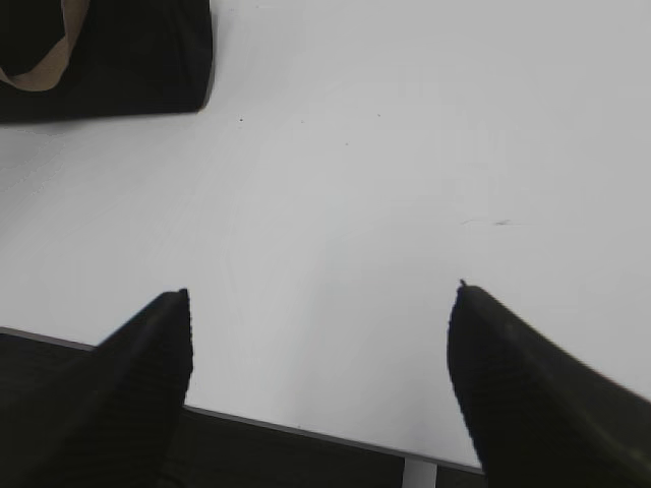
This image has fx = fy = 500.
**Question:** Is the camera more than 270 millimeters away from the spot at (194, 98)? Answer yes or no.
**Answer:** yes

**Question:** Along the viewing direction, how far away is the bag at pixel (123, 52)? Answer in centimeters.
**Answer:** approximately 40.0 centimeters

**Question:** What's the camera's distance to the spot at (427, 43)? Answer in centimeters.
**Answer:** approximately 49.9 centimeters

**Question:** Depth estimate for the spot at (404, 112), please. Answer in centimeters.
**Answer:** approximately 45.0 centimeters

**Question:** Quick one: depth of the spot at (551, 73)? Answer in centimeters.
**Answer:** approximately 48.0 centimeters

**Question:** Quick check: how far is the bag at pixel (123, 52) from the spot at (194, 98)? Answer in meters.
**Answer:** approximately 0.064 meters

